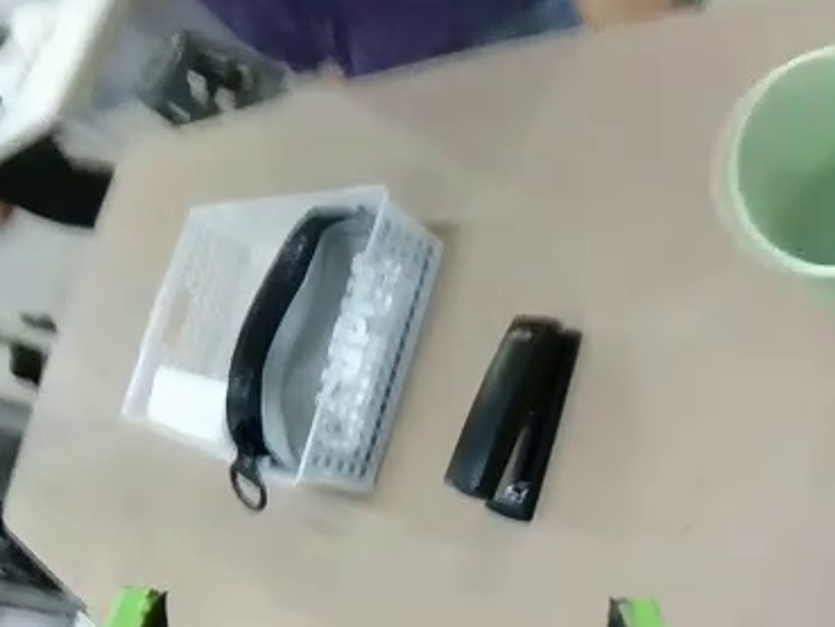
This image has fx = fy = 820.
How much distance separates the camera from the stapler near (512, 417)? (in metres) Roughly 0.449m.
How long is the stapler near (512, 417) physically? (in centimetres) I make the stapler near (512, 417) about 11.2cm.
